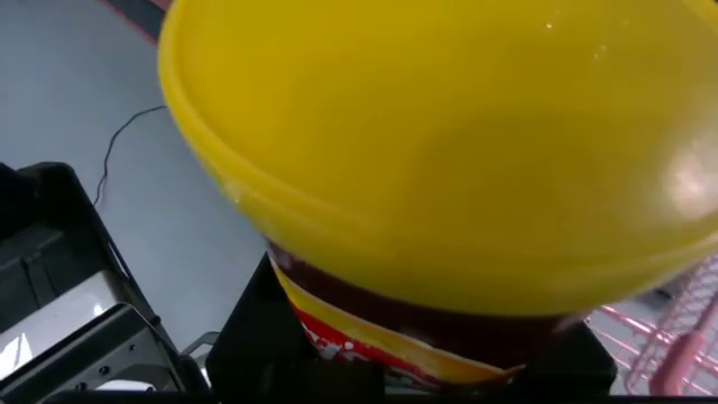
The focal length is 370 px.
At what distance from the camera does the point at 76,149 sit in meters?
1.45

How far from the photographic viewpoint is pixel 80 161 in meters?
1.43

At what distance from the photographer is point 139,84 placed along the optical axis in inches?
63.83

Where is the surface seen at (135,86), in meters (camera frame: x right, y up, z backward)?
(-0.983, 0.505, -1.616)

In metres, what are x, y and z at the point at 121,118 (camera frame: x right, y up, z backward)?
(-0.994, 0.349, -1.540)

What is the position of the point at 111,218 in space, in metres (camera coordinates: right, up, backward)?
(-0.880, -0.061, -1.308)

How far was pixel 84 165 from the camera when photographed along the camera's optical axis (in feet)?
4.65

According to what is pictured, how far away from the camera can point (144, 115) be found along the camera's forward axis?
1535 millimetres

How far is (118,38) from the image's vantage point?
175.4 centimetres

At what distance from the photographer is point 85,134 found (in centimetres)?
149.8

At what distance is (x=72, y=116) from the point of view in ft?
5.05

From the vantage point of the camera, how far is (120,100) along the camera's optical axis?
5.200ft

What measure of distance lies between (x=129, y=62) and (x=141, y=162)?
575mm
